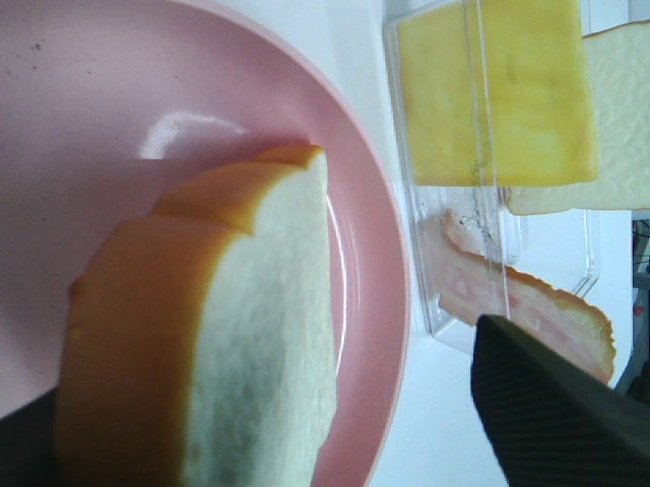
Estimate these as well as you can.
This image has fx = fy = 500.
Operator: How far from the camera would you say the point at 539,413 is (centimeters)?
Robot: 9.0 cm
Operator: Please identify which of the point at 383,429 and the point at 605,454 is nearest the camera.
Robot: the point at 605,454
Operator: Which of the point at 562,70 or the point at 647,132 is the shorter distance from the camera?
Robot: the point at 562,70
Operator: I want to know how far the point at 348,228 is from the camera. (Unit: centimeters)
Robot: 20.8 cm
Operator: Guess how far the point at 23,28 is from the lens. (Unit: centimeters)
Robot: 11.8 cm
